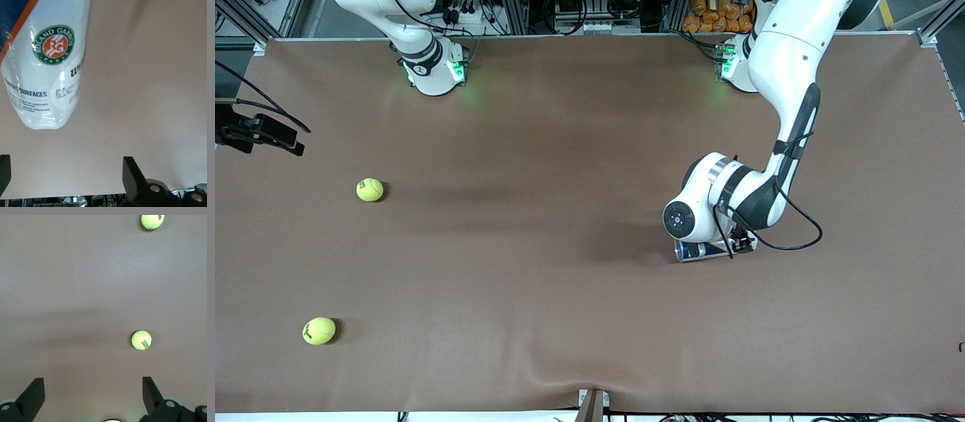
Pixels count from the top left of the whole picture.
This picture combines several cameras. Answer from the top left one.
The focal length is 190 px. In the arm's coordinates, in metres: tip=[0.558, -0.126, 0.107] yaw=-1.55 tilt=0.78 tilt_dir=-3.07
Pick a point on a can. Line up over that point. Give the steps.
Can: at (39, 48)
Going straight down, the gripper lands at: (66, 117)
Gap right in the picture ~ -0.011 m
Gap up in the picture ~ 0.093 m
Picture right, in the arm's axes = (cos(yaw), sin(yaw)) = (cos(-1.55), sin(-1.55)) = (0.021, -1.000)
Picture up, in the arm's axes = (-sin(yaw), cos(yaw)) = (1.000, 0.021)
Move = gap right * picture right + gap up * picture up = -0.011 * (0.021, -1.000) + 0.093 * (1.000, 0.021) = (0.093, 0.013) m
Target = tip + move = (0.558, -0.126) + (0.093, 0.013) = (0.651, -0.113) m
Length of the move = sqrt(0.093**2 + 0.013**2) = 0.094 m
Lined up already (within 0.02 m)? 0.094 >= 0.02, so no
